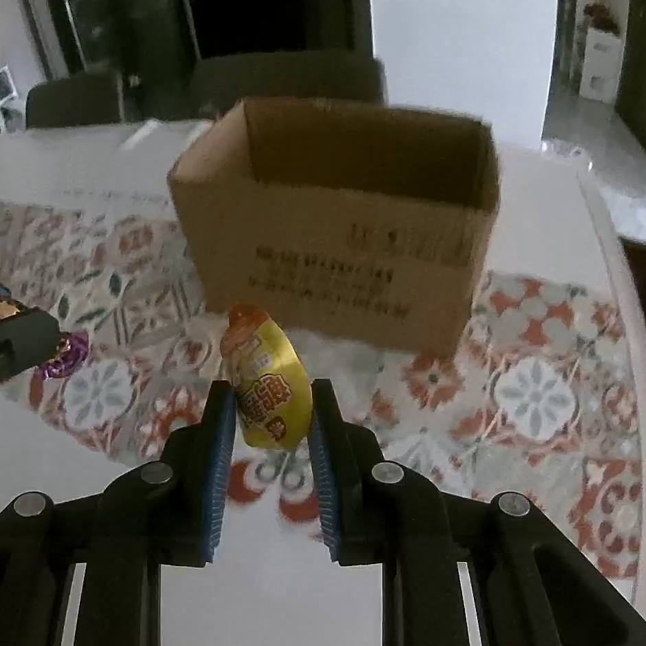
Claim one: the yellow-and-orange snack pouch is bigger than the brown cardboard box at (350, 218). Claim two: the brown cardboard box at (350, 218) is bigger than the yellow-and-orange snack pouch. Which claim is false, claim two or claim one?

claim one

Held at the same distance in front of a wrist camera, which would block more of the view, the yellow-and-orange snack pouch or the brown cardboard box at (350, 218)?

the brown cardboard box

